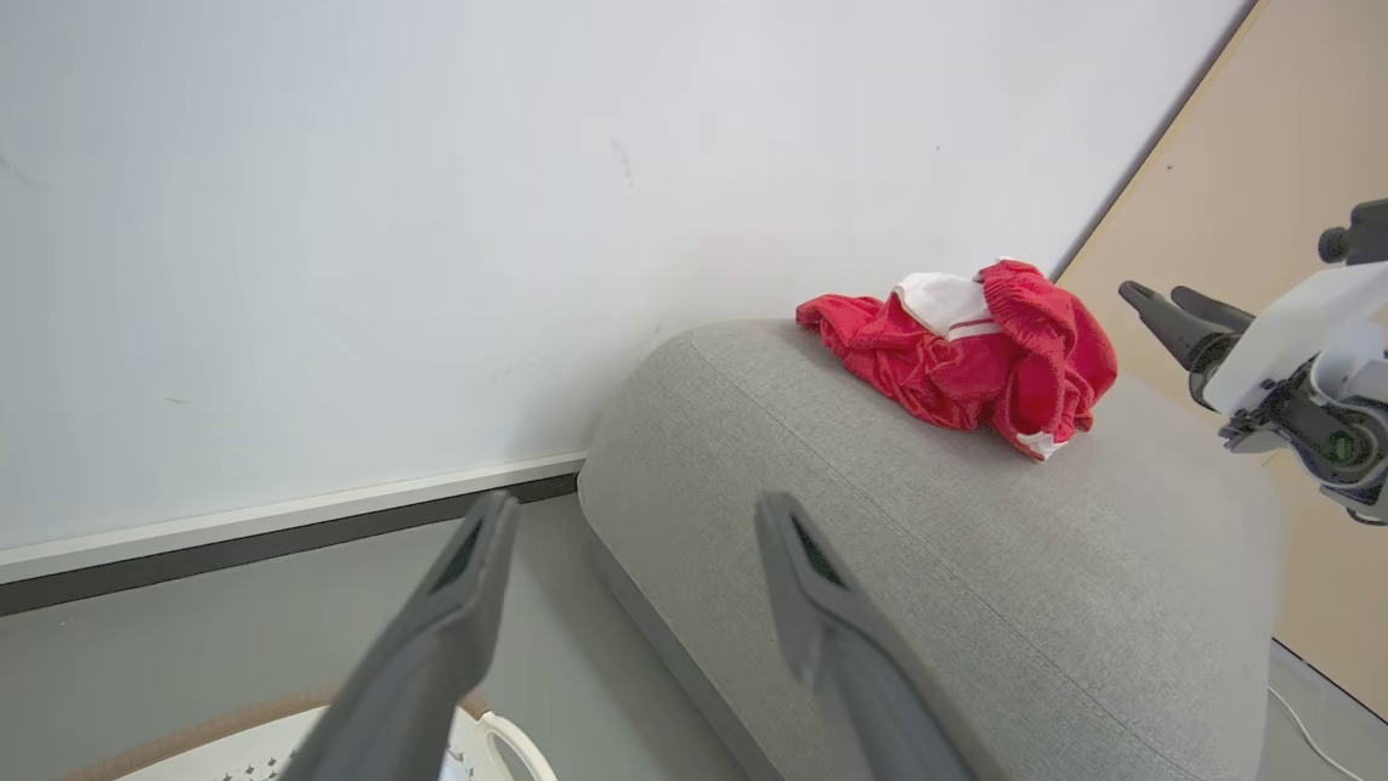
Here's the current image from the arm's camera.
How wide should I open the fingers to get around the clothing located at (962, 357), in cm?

Approximately 13.1cm

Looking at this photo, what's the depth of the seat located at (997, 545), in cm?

Approximately 40.3cm

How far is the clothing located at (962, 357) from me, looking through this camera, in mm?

Approximately 457mm

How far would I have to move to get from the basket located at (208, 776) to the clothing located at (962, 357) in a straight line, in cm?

Approximately 58.5cm

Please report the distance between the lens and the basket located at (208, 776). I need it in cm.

Approximately 33.7cm

